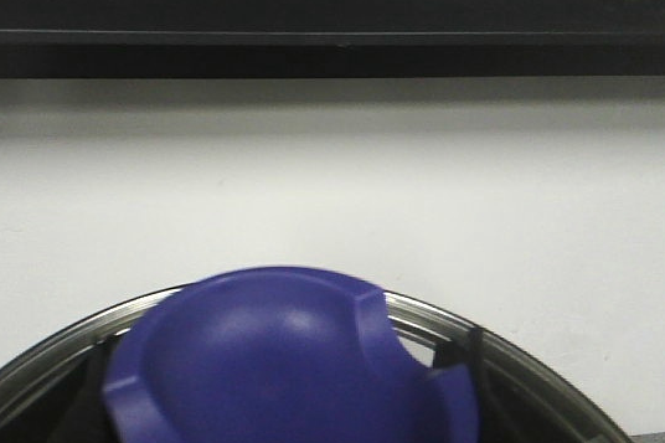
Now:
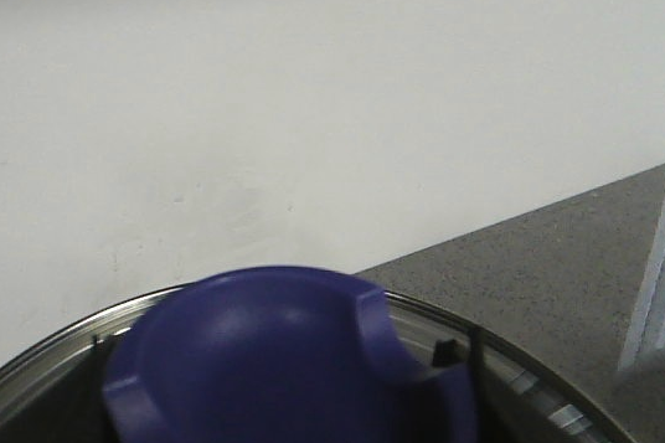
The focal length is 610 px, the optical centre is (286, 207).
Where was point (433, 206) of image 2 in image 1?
out of view
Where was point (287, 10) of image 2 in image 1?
[645, 193]
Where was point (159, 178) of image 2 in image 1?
[504, 311]
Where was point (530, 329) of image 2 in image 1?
out of view
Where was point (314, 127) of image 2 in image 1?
[647, 291]
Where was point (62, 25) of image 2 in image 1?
[467, 189]
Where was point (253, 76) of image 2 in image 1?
[603, 242]
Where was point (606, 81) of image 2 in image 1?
out of view
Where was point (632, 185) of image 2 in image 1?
out of view
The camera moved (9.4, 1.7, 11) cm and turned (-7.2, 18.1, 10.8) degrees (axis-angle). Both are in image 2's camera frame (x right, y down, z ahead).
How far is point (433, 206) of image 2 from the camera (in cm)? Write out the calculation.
Same point in image 1: out of view, so can't triangulate
Depth by eye ≈ 48.7 cm
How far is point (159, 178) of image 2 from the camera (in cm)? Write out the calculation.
Same point in image 1: (504, 311)
Lens distortion: small
Without the rotation = (504, 311) rotated by (7.2, -18.1, -10.8) degrees = (310, 207)
Shift in x = 310 − 159 = 151 px
Pixels from centre = 310 − 286 = 24 px
Depth = (focal length × move right − pixels from centre × move ahead) ÷ shift = (610 × 9.4 − 24 × 11) ÷ 151 = (5734 − 264) ÷ 151 = 5470 ÷ 151 = 36.2 cm
